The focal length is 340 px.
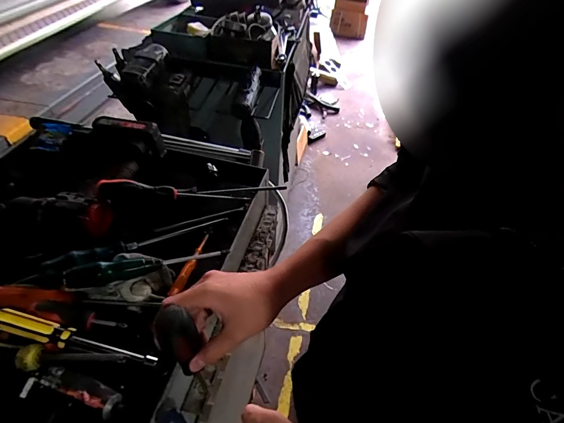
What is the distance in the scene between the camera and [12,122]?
2.115m

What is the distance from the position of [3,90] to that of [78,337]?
8.501 ft

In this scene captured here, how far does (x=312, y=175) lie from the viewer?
2300 mm

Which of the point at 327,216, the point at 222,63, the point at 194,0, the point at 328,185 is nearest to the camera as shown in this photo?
the point at 222,63

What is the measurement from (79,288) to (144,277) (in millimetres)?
73

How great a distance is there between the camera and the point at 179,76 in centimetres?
92.0

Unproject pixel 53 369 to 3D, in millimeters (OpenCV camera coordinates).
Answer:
(-249, 175, 402)

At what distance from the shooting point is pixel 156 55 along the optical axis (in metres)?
0.935

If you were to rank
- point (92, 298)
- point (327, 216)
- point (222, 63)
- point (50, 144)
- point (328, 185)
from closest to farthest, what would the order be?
point (92, 298), point (50, 144), point (222, 63), point (327, 216), point (328, 185)

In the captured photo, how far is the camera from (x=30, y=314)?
41.9 cm

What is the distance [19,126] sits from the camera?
2131 mm

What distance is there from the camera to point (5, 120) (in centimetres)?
210.1

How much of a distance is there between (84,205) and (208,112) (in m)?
0.604

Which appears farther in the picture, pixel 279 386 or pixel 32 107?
pixel 32 107

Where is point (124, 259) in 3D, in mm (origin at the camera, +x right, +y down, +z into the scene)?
(-208, 63, 478)

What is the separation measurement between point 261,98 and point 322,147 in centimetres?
151.2

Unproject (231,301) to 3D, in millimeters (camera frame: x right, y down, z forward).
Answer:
(-51, 93, 357)

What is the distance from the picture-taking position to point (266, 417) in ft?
1.244

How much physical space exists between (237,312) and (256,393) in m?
1.067

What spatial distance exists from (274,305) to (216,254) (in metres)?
0.156

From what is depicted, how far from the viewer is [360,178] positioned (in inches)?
90.35

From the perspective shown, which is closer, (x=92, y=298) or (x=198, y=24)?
(x=92, y=298)

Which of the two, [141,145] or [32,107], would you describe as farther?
[32,107]
